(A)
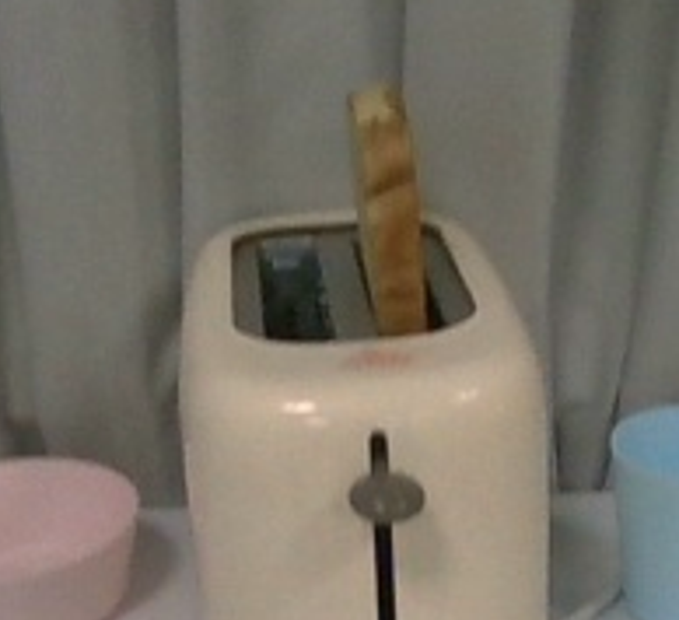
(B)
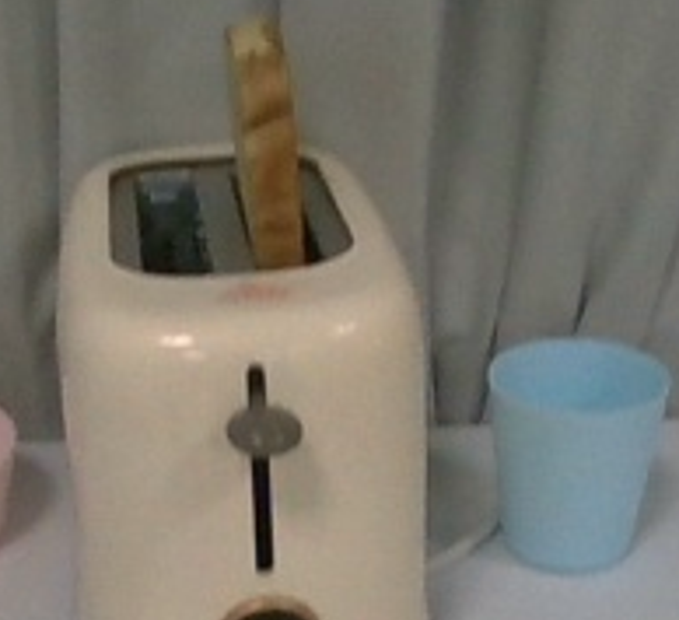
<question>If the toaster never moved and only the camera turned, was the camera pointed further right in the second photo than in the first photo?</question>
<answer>Yes.</answer>
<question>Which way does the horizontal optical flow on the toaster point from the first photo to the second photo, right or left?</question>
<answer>Left.</answer>
